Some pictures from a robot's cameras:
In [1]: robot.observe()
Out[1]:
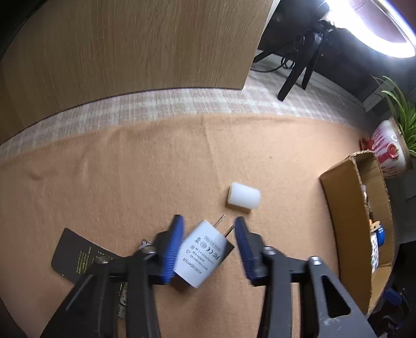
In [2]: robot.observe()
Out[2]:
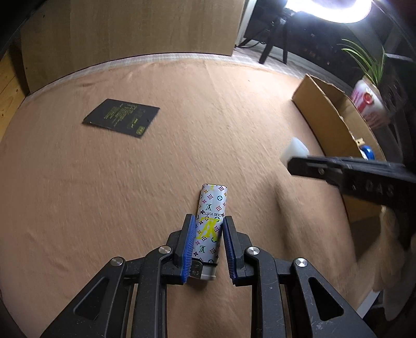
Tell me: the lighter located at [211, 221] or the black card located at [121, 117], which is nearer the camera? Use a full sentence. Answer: In the comparison between the lighter located at [211, 221] and the black card located at [121, 117], the closer to the camera is the lighter.
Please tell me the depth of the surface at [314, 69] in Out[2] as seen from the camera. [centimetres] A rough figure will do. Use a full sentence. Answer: The z-distance from the camera to the surface at [314, 69] in Out[2] is 45cm.
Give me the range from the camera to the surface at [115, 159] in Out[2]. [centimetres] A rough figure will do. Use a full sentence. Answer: From where the picture was taken, the surface at [115, 159] in Out[2] is about 14cm away.
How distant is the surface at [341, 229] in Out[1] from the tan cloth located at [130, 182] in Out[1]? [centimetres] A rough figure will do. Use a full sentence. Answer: The tan cloth located at [130, 182] in Out[1] and the surface at [341, 229] in Out[1] are 27cm apart.
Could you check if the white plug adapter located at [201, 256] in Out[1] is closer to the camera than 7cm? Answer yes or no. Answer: No.
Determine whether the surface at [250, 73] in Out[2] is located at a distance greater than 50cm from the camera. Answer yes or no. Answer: No.
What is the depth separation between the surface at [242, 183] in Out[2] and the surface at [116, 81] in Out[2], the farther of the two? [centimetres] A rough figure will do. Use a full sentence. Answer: Depth-wise, the surface at [116, 81] in Out[2] exceeds the surface at [242, 183] in Out[2] by 4cm.
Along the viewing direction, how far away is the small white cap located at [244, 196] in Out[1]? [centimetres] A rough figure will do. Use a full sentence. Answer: The camera's distance to the small white cap located at [244, 196] in Out[1] comes out to 15cm.
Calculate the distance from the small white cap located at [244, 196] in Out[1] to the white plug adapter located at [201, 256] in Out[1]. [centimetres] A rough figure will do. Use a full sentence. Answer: A straight line from the small white cap located at [244, 196] in Out[1] to the white plug adapter located at [201, 256] in Out[1] would be 7cm long.
